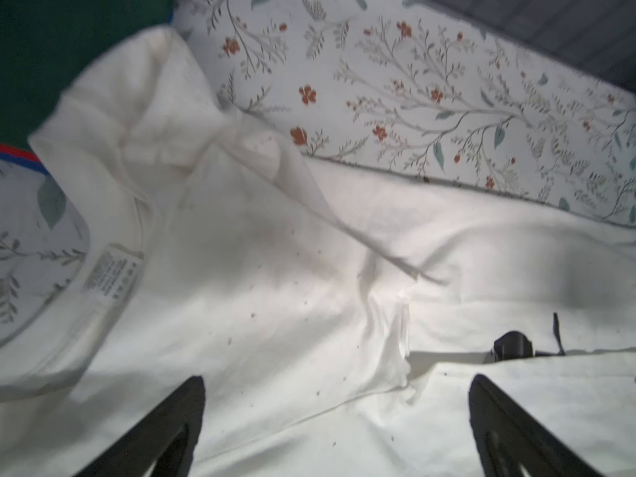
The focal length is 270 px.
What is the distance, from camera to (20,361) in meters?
0.162

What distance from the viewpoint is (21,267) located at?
0.169 meters

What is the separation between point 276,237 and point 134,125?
10.2cm

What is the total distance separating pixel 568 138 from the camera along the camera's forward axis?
33.7 cm

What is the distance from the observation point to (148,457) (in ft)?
0.229

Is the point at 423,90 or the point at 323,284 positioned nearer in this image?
the point at 323,284

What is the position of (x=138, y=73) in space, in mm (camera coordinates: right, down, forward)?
(-99, -86, 156)

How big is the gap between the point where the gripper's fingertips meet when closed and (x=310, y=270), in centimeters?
11.4

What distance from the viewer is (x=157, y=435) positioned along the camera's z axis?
0.241ft

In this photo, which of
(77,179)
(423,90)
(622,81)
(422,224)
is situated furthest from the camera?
(622,81)

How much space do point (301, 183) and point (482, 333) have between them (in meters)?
0.217

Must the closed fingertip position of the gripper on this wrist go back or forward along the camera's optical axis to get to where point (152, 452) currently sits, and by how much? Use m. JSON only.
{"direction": "back", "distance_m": 0.022}

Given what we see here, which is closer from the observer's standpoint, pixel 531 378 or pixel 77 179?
pixel 77 179

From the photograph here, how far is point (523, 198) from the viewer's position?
0.968 feet

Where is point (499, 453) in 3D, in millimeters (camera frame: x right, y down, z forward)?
(55, 60, 76)

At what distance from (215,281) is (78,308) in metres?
0.077

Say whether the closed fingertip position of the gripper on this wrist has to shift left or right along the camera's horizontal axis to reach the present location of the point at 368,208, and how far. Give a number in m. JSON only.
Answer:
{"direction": "right", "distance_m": 0.041}

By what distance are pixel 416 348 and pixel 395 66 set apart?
0.261 meters

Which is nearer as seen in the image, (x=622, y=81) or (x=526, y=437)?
(x=526, y=437)

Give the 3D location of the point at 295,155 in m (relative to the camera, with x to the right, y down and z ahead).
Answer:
(-0.016, -0.058, 0.202)

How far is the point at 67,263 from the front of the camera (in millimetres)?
175

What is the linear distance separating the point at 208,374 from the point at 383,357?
131 millimetres

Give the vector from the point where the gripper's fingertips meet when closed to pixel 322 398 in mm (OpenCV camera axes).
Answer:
(-1, 60, 106)

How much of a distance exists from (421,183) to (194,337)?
228mm

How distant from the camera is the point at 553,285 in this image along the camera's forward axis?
0.285m

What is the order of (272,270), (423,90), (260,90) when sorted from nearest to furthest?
(272,270)
(260,90)
(423,90)

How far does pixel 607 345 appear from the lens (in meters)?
0.294
